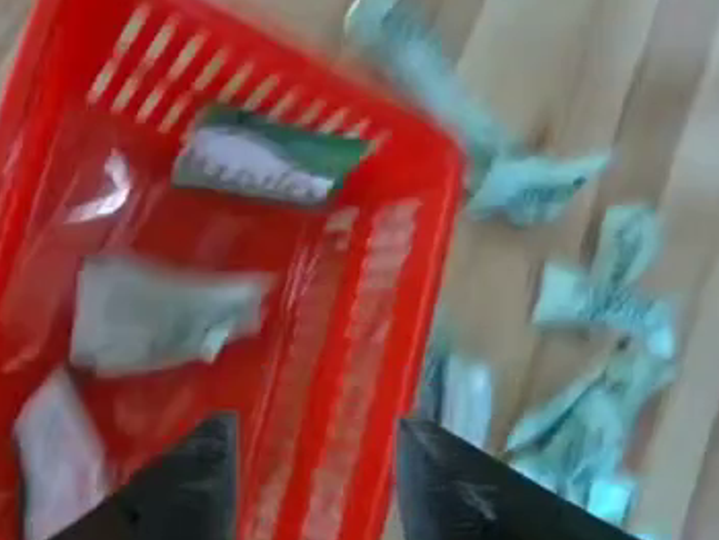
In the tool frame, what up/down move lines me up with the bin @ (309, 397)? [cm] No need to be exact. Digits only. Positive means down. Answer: 3
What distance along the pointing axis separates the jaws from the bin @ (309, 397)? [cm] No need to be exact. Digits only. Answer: 9
